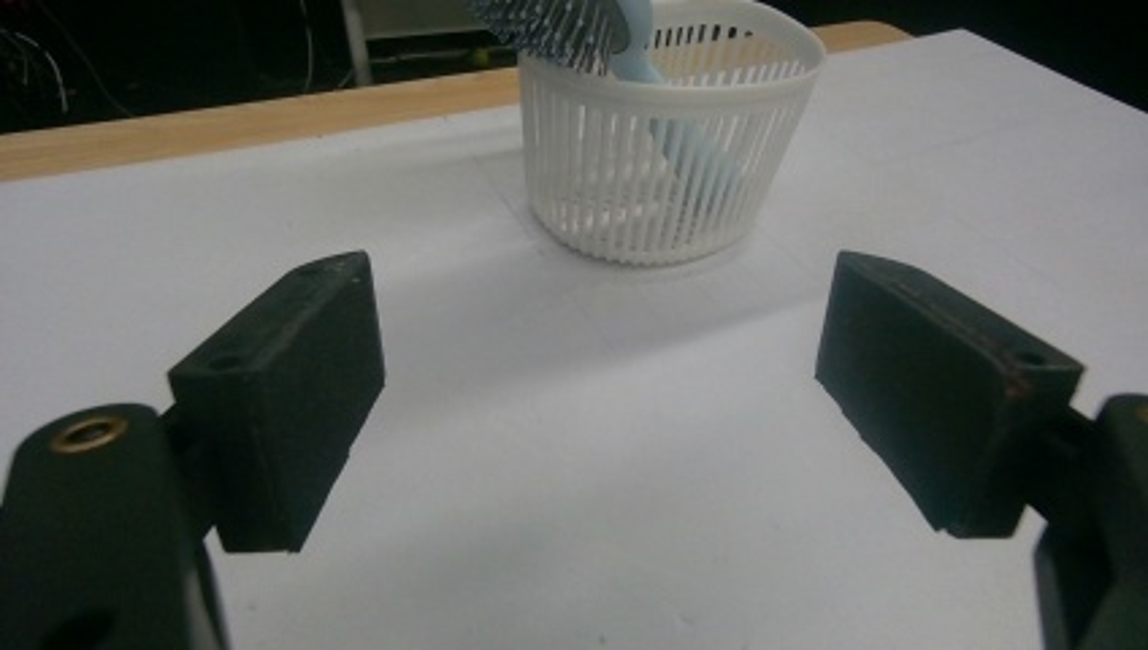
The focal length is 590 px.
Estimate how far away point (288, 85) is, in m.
1.604
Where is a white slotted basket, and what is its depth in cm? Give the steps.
Location: (648, 196)
Opposite edges: (523, 140), (794, 126)
Size in the image = √((794 - 523)² + (140 - 126)²) = 271 px
True size ≈ 12.3 cm
Distance from the camera = focal length · true size / size in the image = 590 · 12.3 / 271 = 26.8 cm
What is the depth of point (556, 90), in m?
0.235
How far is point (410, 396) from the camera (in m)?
0.228
